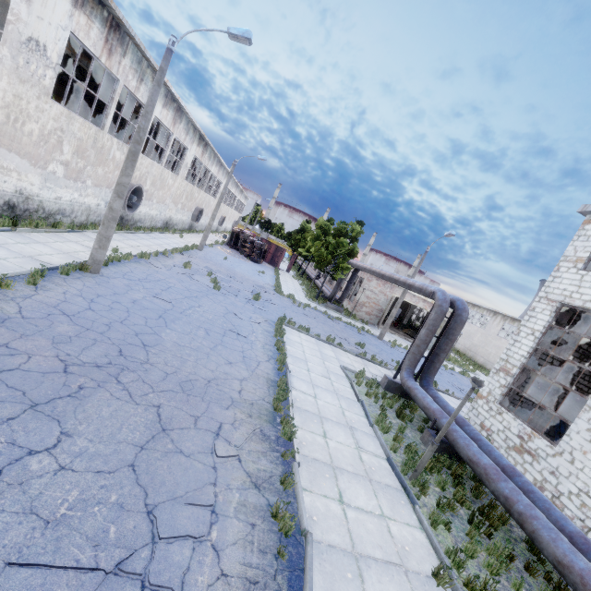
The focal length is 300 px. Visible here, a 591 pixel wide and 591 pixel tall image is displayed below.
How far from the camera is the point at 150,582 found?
352 centimetres

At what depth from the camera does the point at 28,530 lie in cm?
349

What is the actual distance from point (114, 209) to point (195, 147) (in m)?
20.7

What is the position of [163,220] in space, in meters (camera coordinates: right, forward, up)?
(-12.75, 28.62, 7.29)

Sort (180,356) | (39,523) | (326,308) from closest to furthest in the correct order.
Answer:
1. (39,523)
2. (180,356)
3. (326,308)

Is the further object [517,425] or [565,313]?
[565,313]

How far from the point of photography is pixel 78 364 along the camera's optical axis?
21.3 ft

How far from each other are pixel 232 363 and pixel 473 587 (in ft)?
24.6

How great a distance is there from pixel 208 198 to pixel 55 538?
4152cm

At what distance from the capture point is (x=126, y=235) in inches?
807

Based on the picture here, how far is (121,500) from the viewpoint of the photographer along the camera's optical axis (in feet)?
14.0

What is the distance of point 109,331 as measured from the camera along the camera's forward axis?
26.9ft

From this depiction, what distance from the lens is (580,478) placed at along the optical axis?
9547 mm

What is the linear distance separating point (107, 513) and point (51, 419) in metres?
2.01

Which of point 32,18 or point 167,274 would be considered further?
point 167,274

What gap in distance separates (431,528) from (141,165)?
949 inches

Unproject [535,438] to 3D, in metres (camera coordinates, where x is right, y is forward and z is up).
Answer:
(9.14, 11.27, -5.44)

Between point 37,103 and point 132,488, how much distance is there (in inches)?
566

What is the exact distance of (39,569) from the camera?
3.20m

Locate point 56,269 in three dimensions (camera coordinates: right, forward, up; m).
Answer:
(-8.43, 10.43, 0.93)

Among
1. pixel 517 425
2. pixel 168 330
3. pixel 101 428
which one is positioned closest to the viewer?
pixel 101 428

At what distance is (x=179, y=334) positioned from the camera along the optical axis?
993 centimetres

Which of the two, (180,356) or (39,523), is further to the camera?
(180,356)
